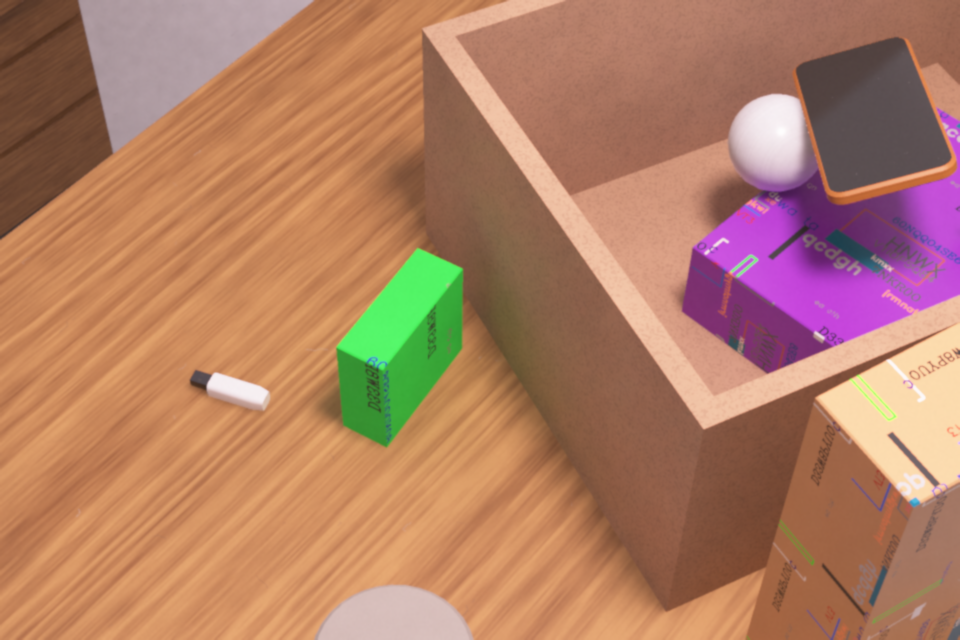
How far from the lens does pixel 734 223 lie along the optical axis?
967 mm

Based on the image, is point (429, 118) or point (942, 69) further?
point (942, 69)

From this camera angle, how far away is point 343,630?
0.716 meters

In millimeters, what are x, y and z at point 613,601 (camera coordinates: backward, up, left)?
(-881, -151, -71)

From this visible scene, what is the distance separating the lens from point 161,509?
91.4 centimetres

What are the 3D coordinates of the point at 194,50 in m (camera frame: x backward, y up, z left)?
(-2.195, 0.359, 0.380)

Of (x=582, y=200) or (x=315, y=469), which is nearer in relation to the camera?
(x=315, y=469)

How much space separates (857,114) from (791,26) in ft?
0.466

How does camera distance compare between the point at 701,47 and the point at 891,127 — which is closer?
the point at 891,127

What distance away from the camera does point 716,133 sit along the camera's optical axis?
108.6cm

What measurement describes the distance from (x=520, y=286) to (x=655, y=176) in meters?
0.202

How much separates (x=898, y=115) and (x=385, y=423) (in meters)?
0.330

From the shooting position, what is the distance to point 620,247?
1035 millimetres

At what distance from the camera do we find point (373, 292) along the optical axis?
1.014 meters

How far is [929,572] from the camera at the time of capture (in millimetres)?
663

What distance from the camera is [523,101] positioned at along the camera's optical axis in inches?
38.35

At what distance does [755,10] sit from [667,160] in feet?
0.394
